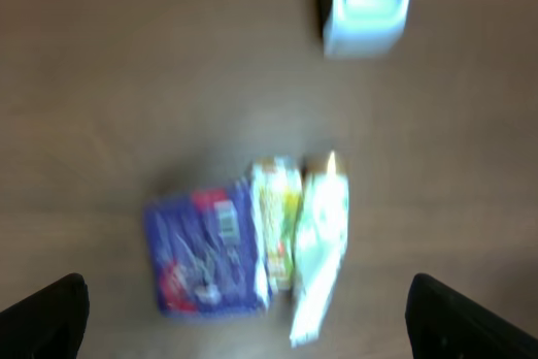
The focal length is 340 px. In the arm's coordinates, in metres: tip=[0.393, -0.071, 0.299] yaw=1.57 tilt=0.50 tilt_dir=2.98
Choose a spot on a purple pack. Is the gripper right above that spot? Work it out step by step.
Purple pack: at (205, 246)
Where the gripper would land: (217, 217)
Gap right in the picture ≈ -0.011 m
Gap up in the picture ≈ -0.027 m
Picture right, in the arm's axes = (cos(yaw), sin(yaw)) = (cos(1.57), sin(1.57)) = (0.001, 1.000)
Picture up, in the arm's axes = (-sin(yaw), cos(yaw)) = (-1.000, 0.001)
Move = gap right × picture right + gap up × picture up = -0.011 × (0.001, 1.000) + (-0.027) × (-1.000, 0.001) = (0.027, -0.011) m
Goal = tip + move = (0.393, -0.071) + (0.027, -0.011) = (0.420, -0.082) m
Length of the move = √(0.027² + (-0.011)²) = 0.029 m
Lined up (within 0.02 m)? 0.029 ≥ 0.02, so no
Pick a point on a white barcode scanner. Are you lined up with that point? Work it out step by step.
White barcode scanner: at (364, 11)
Where the gripper would land: (217, 217)
Gap right in the picture ≈ 0.160 m
Gap up in the picture ≈ 0.225 m
Picture right, in the arm's axes = (cos(yaw), sin(yaw)) = (cos(1.57), sin(1.57)) = (0.001, 1.000)
Picture up, in the arm's axes = (-sin(yaw), cos(yaw)) = (-1.000, 0.001)
Move = gap right × picture right + gap up × picture up = 0.160 × (0.001, 1.000) + 0.225 × (-1.000, 0.001) = (-0.225, 0.160) m
Goal = tip + move = (0.393, -0.071) + (-0.225, 0.160) = (0.168, 0.089) m
Length of the move = √((-0.225)² + 0.160²) = 0.276 m
Lined up (within 0.02 m)? 0.276 ≥ 0.02, so no
